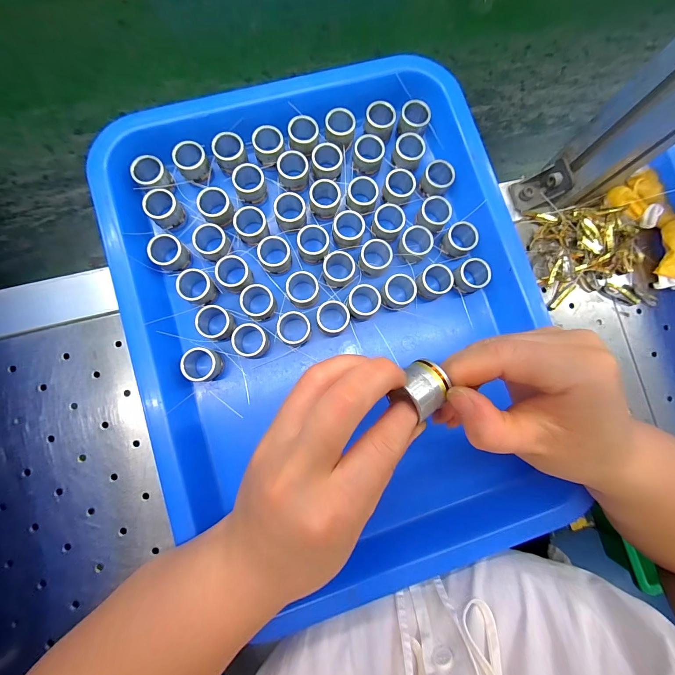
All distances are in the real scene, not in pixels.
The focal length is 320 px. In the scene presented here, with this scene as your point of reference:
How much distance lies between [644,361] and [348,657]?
0.324m

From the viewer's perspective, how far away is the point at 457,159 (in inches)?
10.59

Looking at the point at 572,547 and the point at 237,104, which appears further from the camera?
the point at 572,547

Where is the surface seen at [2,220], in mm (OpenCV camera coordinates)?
(-279, -97, 267)

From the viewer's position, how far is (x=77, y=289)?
25.9cm

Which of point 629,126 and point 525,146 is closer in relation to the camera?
point 629,126

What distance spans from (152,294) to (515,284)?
278mm

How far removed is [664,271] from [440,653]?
1.116 ft

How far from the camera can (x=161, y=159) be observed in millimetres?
251

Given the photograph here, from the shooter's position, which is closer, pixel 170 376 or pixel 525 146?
pixel 170 376

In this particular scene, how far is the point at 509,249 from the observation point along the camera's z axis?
0.816ft

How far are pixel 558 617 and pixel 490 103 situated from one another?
41.1 centimetres

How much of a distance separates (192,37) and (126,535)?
1.436 ft

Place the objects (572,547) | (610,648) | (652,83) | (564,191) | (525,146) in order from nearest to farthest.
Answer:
(610,648)
(652,83)
(564,191)
(525,146)
(572,547)

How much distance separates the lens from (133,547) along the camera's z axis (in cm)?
23.9

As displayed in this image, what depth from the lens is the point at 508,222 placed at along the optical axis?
25.0 cm

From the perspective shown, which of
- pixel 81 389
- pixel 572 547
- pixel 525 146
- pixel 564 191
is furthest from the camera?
pixel 572 547

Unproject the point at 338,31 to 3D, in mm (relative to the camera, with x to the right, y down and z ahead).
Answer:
(1, -298, 312)

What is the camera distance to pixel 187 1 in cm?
31.1

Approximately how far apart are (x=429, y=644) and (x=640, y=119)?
35.3 centimetres

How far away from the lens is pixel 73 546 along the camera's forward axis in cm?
23.4

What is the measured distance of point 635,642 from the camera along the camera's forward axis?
17.9cm

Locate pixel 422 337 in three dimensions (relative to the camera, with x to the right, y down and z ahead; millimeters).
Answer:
(71, 0, 268)
